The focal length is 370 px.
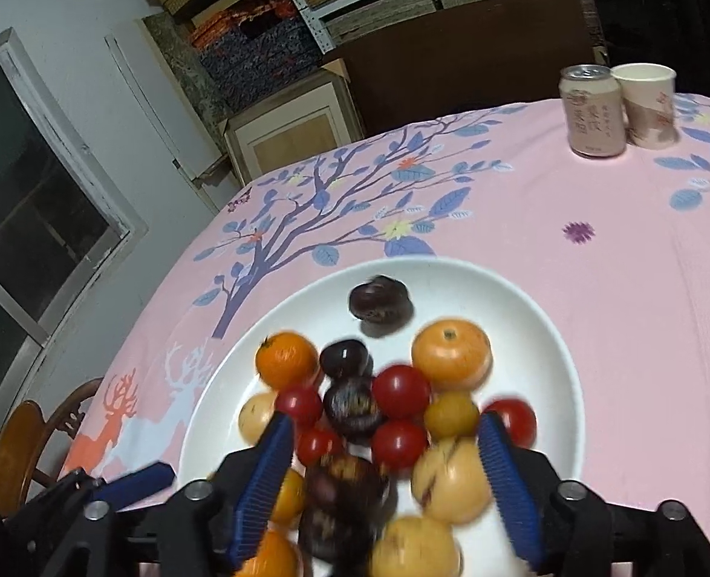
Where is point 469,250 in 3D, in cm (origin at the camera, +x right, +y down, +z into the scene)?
(9.4, -3.2, 29.8)

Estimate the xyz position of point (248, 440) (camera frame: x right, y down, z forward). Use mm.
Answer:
(-70, 95, 218)

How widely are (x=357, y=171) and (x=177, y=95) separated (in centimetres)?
135.3

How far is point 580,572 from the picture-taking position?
42 millimetres

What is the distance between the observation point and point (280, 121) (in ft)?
4.474

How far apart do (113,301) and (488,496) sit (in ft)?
4.756

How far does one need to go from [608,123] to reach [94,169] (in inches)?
61.22

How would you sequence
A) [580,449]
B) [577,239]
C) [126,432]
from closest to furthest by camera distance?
[580,449] < [577,239] < [126,432]

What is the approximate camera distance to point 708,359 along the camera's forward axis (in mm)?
137

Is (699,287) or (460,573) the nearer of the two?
(460,573)

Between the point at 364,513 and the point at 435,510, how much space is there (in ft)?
0.117

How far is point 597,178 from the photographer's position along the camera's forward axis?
0.290m

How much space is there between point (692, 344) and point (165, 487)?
0.320 m

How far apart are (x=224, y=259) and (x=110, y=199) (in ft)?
3.658

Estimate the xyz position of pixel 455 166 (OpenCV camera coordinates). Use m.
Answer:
(0.113, -0.143, 0.403)

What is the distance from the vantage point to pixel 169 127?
135.4 cm

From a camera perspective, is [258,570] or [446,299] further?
[446,299]

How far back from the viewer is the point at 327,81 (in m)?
1.201

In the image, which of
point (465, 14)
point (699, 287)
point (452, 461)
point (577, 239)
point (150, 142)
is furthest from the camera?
point (150, 142)

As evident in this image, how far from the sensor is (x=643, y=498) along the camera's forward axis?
0.116 m

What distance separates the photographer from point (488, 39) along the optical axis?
930mm

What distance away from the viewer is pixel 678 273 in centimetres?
18.4

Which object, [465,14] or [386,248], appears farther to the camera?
[465,14]
